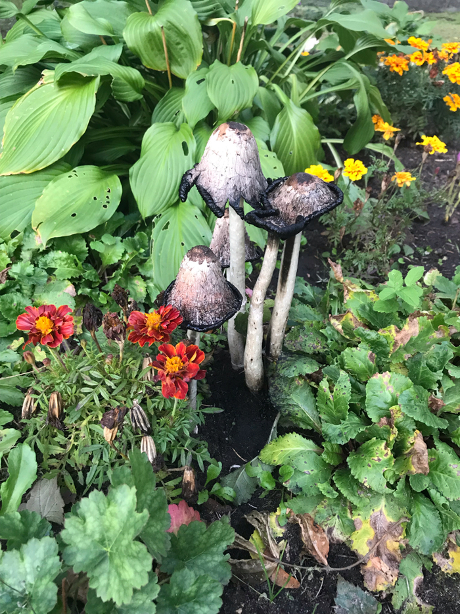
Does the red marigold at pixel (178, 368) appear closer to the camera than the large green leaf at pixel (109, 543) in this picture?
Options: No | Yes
No
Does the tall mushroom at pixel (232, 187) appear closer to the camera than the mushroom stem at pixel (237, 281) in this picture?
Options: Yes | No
Yes
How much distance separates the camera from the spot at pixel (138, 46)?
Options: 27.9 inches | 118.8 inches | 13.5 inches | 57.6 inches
27.9 inches
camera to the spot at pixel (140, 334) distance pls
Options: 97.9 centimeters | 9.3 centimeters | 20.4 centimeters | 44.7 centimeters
44.7 centimeters
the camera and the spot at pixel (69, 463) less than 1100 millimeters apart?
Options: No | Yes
Yes
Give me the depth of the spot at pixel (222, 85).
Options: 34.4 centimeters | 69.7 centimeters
69.7 centimeters
